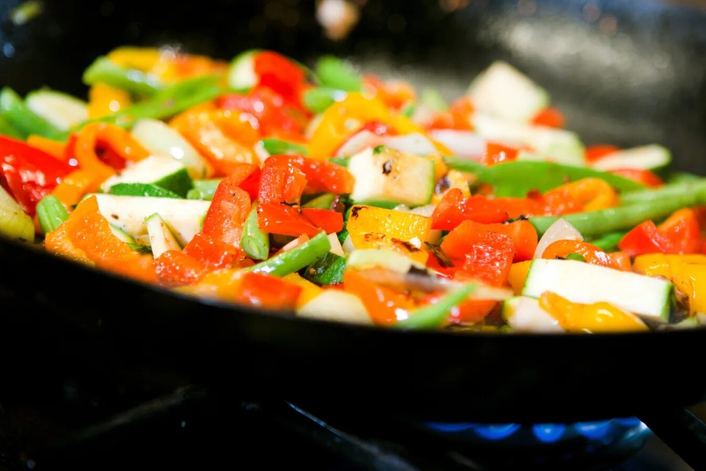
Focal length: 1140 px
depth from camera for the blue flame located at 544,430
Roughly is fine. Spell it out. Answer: Three hundred nineteen millimetres.
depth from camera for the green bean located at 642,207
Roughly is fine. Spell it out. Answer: Three hundred ninety-four millimetres.
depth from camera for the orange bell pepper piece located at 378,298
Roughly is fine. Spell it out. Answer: Three hundred eight millimetres.
